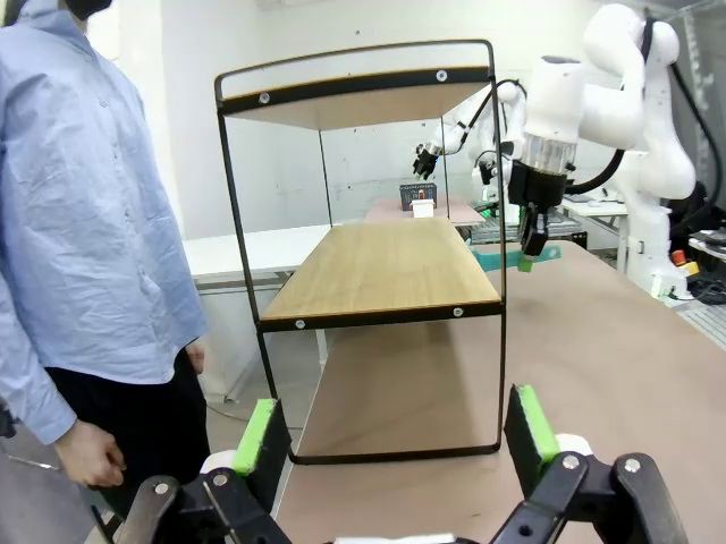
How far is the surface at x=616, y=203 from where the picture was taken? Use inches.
79.7 inches
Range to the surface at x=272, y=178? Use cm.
308.1 centimetres
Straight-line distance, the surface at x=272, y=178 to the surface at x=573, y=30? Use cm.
298.0 centimetres
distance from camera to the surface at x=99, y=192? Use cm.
41.9 centimetres
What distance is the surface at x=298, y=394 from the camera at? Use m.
1.931 metres
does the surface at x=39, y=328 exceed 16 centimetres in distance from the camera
yes
